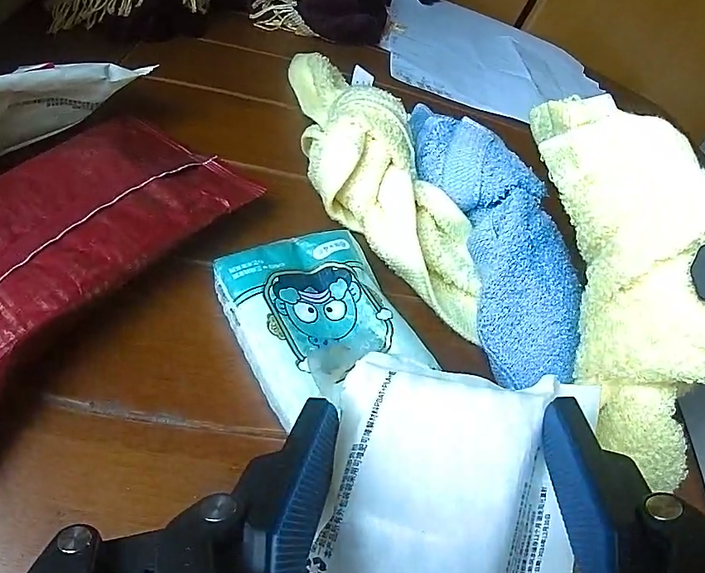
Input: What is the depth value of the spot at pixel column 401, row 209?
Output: 19.8 cm
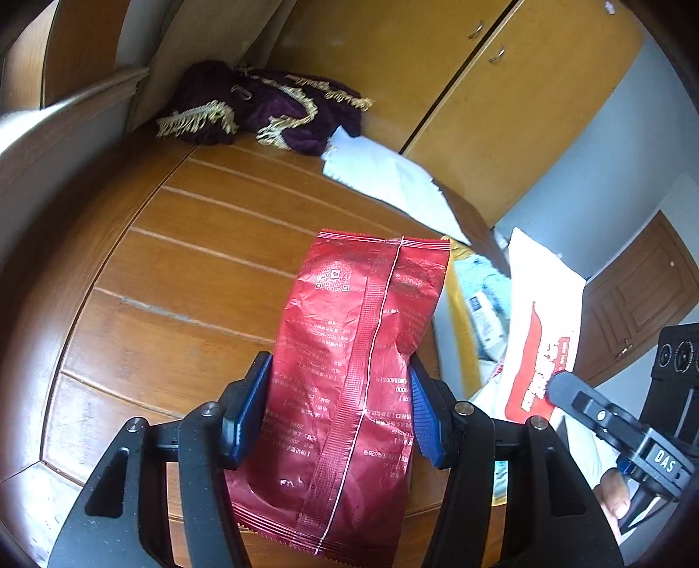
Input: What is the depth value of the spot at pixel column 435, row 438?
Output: 7.0 cm
